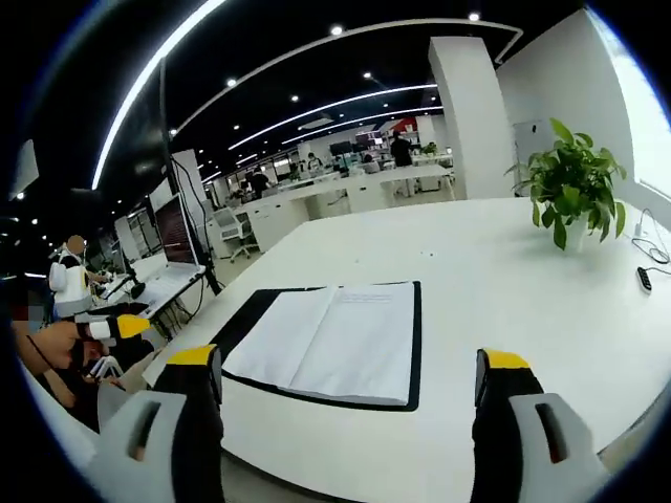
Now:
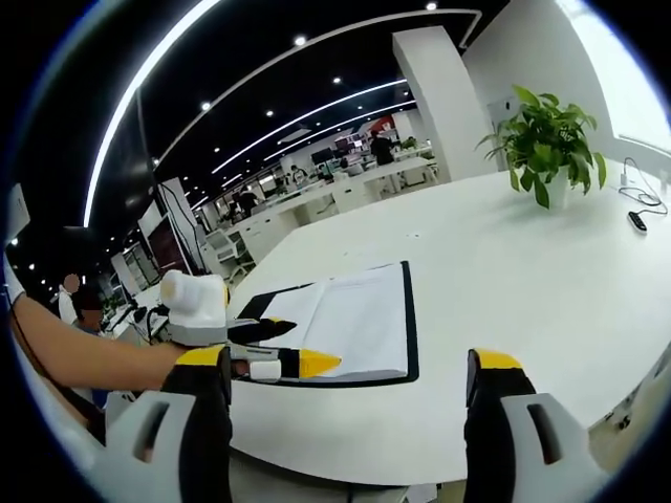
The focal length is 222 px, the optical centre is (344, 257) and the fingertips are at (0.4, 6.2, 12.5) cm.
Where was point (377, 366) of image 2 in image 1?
[379, 392]
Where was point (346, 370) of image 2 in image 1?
[349, 391]
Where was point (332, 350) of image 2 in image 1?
[336, 367]
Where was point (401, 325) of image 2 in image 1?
[406, 352]
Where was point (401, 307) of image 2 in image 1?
[408, 332]
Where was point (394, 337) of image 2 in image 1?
[399, 364]
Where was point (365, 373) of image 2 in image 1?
[367, 397]
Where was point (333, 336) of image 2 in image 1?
[339, 353]
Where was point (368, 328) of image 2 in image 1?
[374, 350]
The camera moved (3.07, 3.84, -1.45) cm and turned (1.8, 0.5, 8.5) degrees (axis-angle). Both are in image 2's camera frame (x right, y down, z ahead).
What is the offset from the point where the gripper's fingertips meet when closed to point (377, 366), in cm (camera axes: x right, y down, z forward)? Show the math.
Same point in image 1: (379, 392)
Lens distortion: too large to triangulate
Depth ≈ 27.4 cm
Right of the camera ≈ 4.5 cm
Down from the camera ≈ 14.9 cm
Offset = (right, down, depth) − fingertips = (4.5, 14.9, 27.4) − (0.4, 6.2, 12.5) = (4.1, 8.7, 14.9) cm
Between the fingers? no
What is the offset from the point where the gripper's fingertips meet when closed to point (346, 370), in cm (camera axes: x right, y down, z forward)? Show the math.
Same point in image 1: (349, 391)
Lens distortion: too large to triangulate
Depth ≈ 28.8 cm
Right of the camera ≈ 0.3 cm
Down from the camera ≈ 16.2 cm
Offset = (right, down, depth) − fingertips = (0.3, 16.2, 28.8) − (0.4, 6.2, 12.5) = (-0.1, 10.0, 16.3) cm
Between the fingers? no
